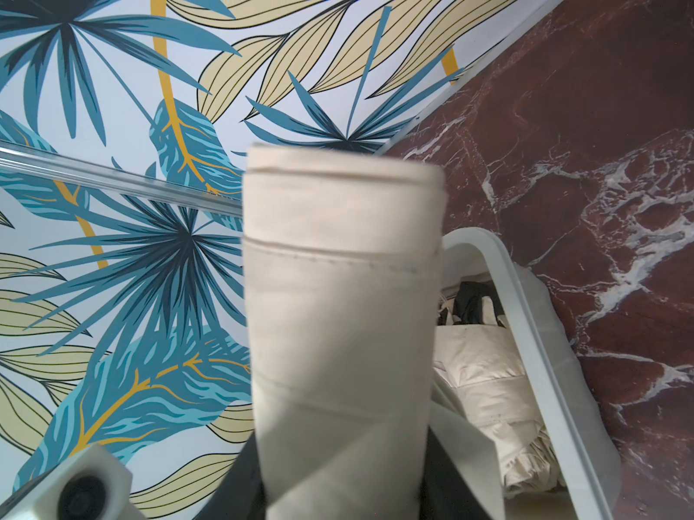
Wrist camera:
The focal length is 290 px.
please estimate depth for the spot at <510, 413>
Report lengths in mm. Answer: 235 mm.
So how far away from us is the spot at <594, 481> in this picture in mm? Answer: 162 mm.
Given 600 mm, is the spot at <549, 266> nearer the camera than that? Yes or no? Answer: Yes.
How far away from the viewer does the spot at <9, 388> sit in mm? Answer: 434 mm.
i need the depth for the spot at <487, 182>
Report lengths in mm. Answer: 380 mm.
Say which is more distant from the camera: the spot at <80, 178> or the spot at <501, 22>. Answer: The spot at <80, 178>.
The spot at <487, 182> is how far from the spot at <549, 266> in mm? Answer: 124 mm.
